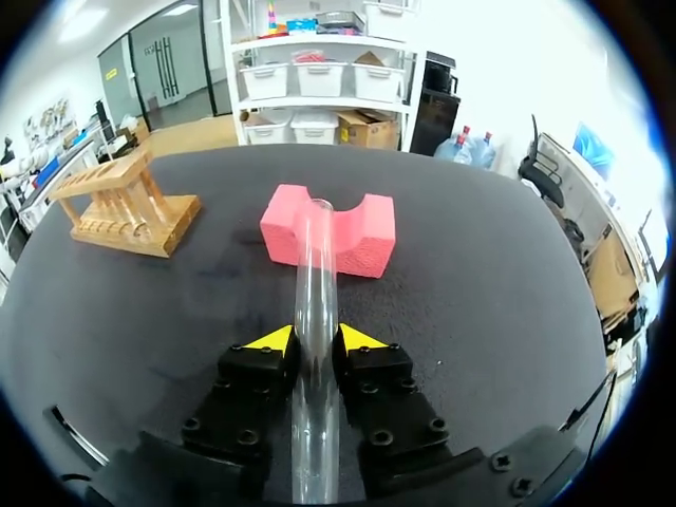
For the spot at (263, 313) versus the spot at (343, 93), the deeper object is the spot at (343, 93).
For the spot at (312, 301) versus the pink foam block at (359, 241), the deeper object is the pink foam block at (359, 241).
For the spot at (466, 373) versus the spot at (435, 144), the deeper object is the spot at (435, 144).
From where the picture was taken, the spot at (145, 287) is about 13.8 cm away.
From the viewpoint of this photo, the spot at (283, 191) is 15.0 cm away.
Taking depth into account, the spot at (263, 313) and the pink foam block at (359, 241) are 7.5 cm apart.
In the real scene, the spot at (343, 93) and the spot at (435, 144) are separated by 77.8 cm, point to point.
